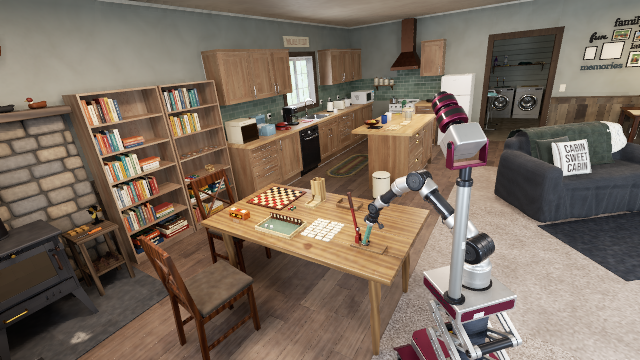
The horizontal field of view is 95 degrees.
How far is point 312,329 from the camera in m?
2.238

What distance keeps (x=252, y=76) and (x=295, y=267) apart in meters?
2.852

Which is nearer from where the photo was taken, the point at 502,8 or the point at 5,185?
the point at 5,185

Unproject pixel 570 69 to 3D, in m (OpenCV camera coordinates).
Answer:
(4.544, -2.004, 5.344)

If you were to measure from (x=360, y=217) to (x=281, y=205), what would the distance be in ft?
2.313

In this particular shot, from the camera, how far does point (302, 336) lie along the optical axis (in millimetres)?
2188

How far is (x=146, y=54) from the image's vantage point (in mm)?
3347

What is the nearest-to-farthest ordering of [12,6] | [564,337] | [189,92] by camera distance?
[564,337], [12,6], [189,92]

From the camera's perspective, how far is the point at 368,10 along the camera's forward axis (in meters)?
5.046

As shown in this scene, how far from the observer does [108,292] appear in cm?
280.9

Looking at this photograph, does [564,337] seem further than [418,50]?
No

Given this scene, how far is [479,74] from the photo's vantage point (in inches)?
240.27

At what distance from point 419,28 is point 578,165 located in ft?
14.661

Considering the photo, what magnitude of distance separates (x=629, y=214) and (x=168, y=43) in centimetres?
570.1

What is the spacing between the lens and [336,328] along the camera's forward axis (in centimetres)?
222.9

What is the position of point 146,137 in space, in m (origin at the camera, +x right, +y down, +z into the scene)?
(-2.011, -0.493, 3.416)

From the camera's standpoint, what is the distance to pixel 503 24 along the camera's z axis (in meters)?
5.620

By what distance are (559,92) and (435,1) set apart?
9.885ft

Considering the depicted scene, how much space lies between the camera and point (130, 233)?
10.221 ft

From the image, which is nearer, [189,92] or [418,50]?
[189,92]

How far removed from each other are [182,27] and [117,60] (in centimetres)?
94.2

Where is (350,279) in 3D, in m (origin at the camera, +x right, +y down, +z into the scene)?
(0.282, 0.919, 2.720)

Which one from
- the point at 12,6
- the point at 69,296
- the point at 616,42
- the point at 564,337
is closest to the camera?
the point at 564,337
